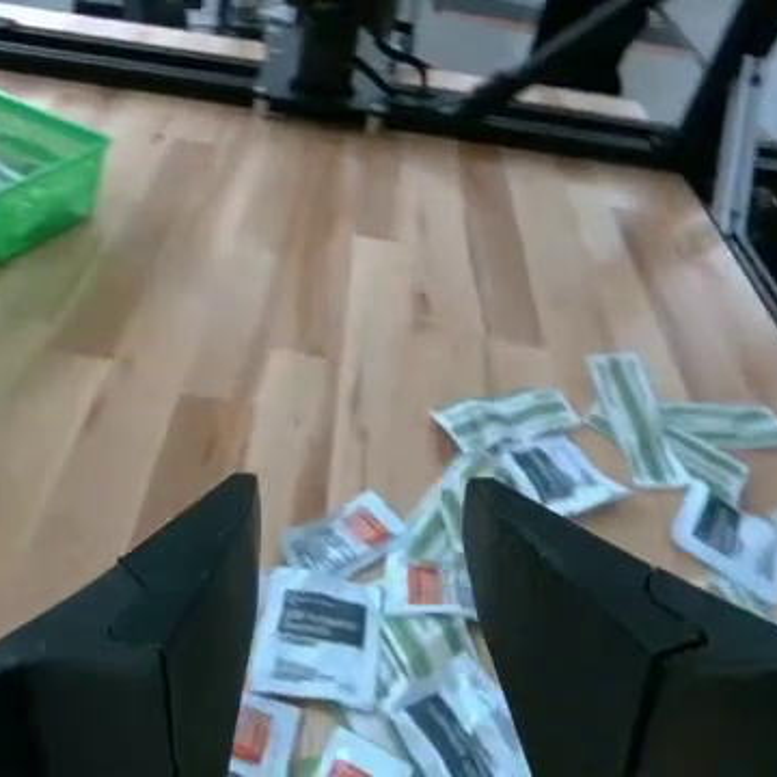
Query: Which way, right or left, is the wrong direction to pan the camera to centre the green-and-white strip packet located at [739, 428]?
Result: left
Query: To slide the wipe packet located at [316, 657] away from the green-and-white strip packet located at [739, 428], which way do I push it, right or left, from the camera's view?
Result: left
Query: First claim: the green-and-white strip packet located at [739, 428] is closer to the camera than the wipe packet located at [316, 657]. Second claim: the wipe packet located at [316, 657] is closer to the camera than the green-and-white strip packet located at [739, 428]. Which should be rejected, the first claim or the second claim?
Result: the first claim
